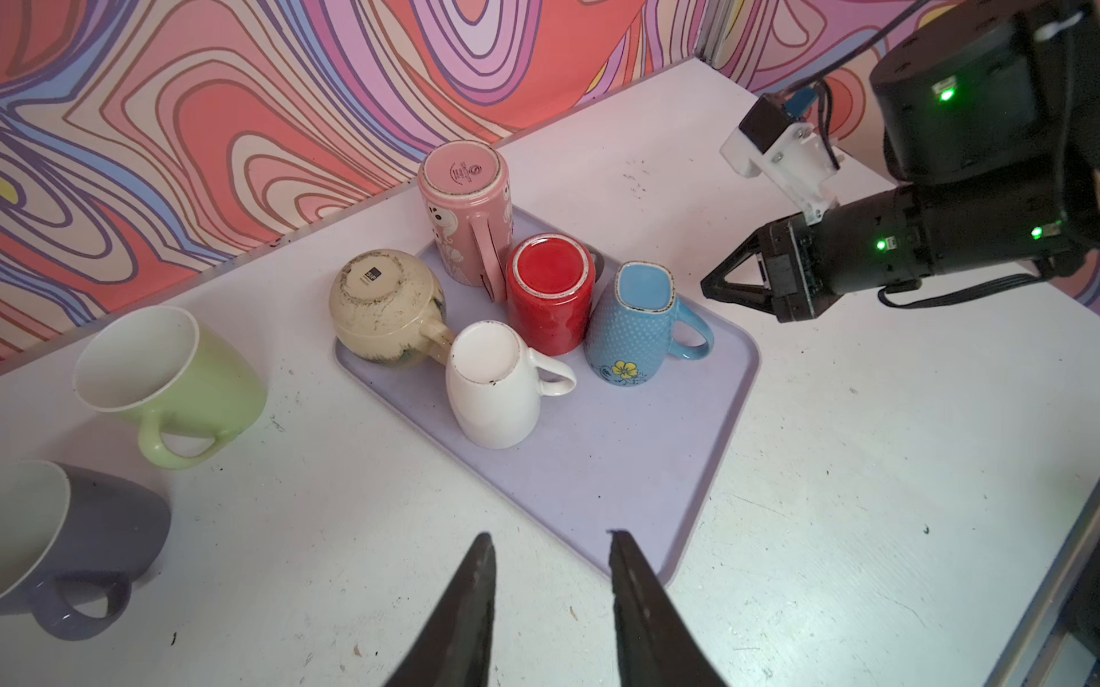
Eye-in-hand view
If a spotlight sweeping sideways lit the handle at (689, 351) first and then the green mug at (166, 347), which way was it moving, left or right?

left

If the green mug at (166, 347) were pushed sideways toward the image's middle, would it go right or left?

right

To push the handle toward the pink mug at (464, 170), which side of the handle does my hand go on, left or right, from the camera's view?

right

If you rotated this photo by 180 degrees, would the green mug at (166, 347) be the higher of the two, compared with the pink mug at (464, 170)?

yes

